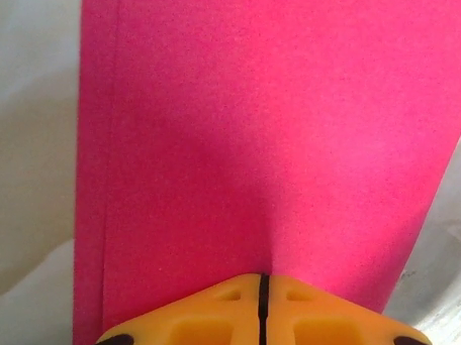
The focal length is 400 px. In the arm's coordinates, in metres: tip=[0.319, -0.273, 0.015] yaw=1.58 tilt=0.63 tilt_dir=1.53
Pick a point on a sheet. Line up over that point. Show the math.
Sheet: at (277, 86)
Spot straight below the gripper: (259, 289)
Gap right in the picture ≈ 0.003 m
Gap up in the picture ≈ 0.051 m
Picture right, in the arm's axes = (cos(yaw), sin(yaw)) = (cos(1.58), sin(1.58)) = (-0.009, 1.000)
Picture up, in the arm's axes = (-sin(yaw), cos(yaw)) = (-1.000, -0.009)
Move = gap right × picture right + gap up × picture up = 0.003 × (-0.009, 1.000) + 0.051 × (-1.000, -0.009) = (-0.051, 0.003) m
Goal = tip + move = (0.319, -0.273) + (-0.051, 0.003) = (0.268, -0.270) m
Distance to move = √((-0.051)² + 0.003²) = 0.051 m
Lined up before the move (within 0.02 m)? 0.051 ≥ 0.02, so no
